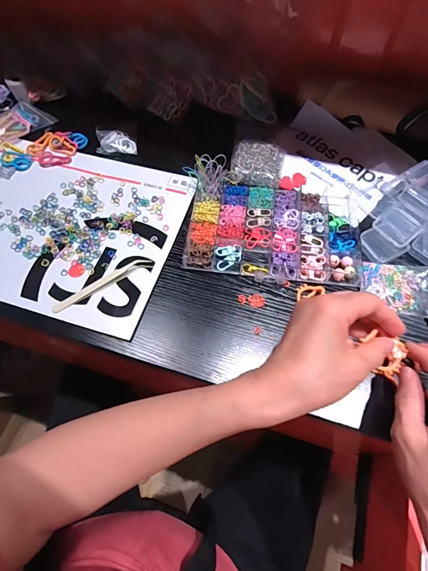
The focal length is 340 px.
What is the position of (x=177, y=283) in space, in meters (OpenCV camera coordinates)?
(-0.043, -0.003, 0.397)

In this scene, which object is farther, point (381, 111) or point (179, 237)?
point (381, 111)

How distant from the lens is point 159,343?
36.6 cm

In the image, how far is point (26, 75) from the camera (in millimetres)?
526

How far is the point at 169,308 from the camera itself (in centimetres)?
38.0

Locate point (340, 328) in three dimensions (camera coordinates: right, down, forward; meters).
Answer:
(0.097, 0.033, 0.258)

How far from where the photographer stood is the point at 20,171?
0.476m

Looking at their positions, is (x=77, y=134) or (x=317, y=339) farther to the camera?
(x=77, y=134)

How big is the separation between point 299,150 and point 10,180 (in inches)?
16.32

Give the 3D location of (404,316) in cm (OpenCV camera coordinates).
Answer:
(21.5, 3.5, 37.9)

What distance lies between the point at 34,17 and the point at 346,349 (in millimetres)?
639

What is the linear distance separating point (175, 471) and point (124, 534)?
620mm

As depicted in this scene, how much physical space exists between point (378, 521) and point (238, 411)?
12.24 inches

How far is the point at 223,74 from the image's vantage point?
49.8 centimetres

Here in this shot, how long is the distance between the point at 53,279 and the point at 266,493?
41.3cm

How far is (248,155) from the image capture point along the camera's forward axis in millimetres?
467

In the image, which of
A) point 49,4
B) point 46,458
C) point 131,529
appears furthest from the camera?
point 49,4

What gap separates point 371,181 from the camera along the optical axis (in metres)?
0.462

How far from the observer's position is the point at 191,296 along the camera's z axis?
0.389 m

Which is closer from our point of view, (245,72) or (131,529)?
(131,529)

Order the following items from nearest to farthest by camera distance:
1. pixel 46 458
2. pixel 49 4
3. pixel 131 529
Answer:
pixel 46 458 < pixel 131 529 < pixel 49 4

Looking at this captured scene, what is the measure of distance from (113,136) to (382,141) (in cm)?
39.4

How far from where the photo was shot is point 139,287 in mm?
389
